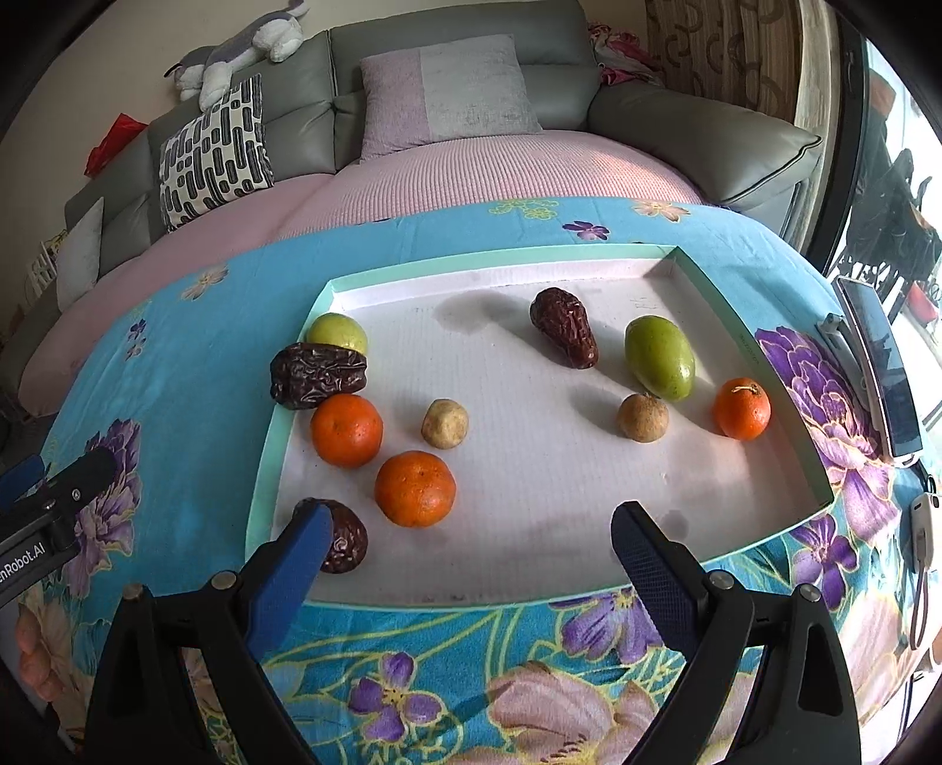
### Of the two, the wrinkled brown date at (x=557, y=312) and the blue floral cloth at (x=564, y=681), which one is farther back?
the wrinkled brown date

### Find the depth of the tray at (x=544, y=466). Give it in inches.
6.9 inches

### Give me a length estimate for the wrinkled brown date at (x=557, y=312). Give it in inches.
2.0 inches

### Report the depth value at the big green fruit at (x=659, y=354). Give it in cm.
17.1 centimetres

